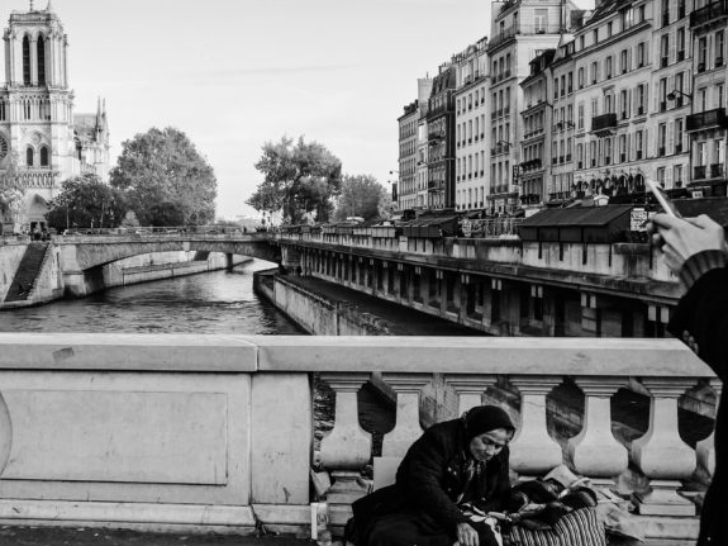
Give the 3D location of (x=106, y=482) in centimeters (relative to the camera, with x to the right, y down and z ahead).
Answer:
(-128, 104, 473)

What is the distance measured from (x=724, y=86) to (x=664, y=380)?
42.1 meters

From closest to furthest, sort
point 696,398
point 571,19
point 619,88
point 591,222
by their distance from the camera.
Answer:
point 696,398
point 591,222
point 619,88
point 571,19

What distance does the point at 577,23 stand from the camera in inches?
2707

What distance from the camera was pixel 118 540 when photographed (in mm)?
4527

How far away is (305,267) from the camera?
7865 centimetres

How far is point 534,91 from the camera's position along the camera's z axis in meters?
68.6

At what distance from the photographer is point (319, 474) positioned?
5096mm

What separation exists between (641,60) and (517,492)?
5128 cm

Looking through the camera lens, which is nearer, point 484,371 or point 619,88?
point 484,371

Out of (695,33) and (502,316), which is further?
(695,33)

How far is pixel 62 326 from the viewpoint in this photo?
54169mm

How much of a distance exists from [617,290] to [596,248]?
1955 millimetres

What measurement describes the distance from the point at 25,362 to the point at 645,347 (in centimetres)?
297

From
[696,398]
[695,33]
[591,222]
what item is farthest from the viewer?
[695,33]

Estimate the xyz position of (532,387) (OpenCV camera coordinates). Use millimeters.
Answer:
(815, 555, 4725)

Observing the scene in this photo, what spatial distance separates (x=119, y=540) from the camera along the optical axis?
4527 millimetres

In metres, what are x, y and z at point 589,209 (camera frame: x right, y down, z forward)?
(7.09, -1.99, 31.01)

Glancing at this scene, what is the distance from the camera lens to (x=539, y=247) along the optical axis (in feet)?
91.1

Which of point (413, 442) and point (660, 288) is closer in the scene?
point (413, 442)

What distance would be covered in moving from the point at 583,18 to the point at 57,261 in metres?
43.3

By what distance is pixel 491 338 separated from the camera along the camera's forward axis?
4798mm

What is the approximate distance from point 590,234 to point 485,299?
20.3 ft
